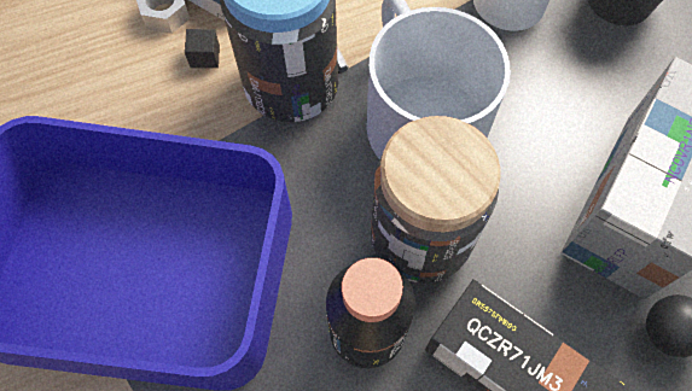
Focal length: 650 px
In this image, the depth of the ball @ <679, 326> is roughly 37 cm.
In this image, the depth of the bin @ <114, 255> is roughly 43 cm.
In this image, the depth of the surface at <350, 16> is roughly 52 cm.
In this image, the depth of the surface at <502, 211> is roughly 45 cm.
